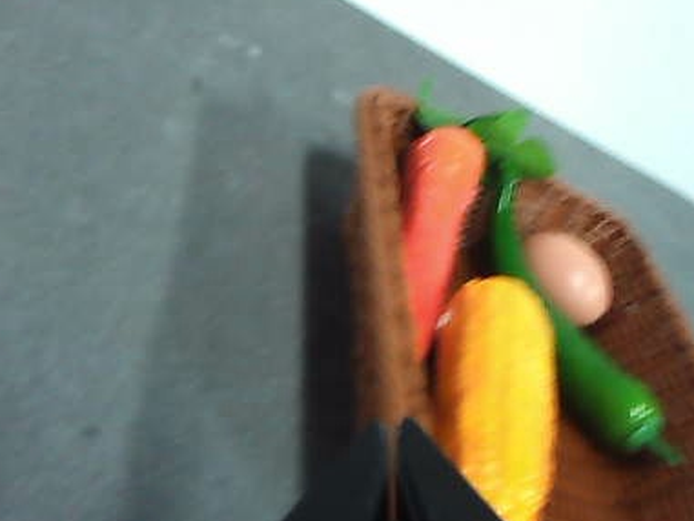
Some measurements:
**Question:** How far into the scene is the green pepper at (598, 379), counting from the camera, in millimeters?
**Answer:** 388 millimeters

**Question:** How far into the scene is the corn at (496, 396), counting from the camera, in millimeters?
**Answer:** 300 millimeters

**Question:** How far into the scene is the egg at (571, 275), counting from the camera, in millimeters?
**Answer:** 448 millimeters

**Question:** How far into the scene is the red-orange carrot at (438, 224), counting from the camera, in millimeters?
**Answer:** 388 millimeters

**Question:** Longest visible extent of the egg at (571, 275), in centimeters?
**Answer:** 5.7 centimeters

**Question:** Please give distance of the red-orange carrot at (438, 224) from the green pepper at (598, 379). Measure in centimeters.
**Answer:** 10.4 centimeters

